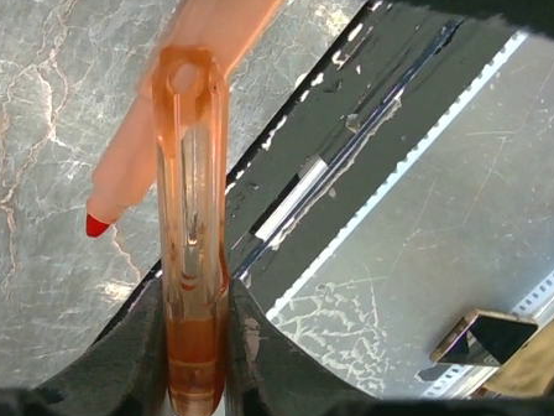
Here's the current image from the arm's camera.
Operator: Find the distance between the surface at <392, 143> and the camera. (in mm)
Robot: 391
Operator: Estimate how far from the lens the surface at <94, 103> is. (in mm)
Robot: 264
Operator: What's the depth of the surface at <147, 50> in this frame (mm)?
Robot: 263
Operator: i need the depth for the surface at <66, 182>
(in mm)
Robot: 281
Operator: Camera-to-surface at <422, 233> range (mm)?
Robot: 478
